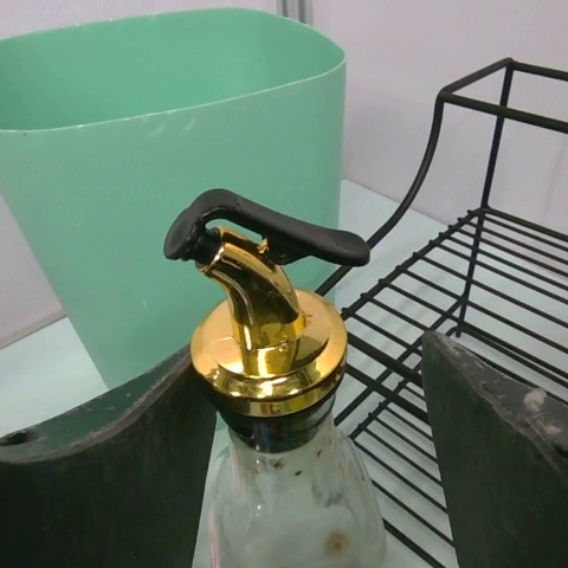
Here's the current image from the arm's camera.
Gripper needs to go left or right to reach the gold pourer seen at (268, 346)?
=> From what I can see, left.
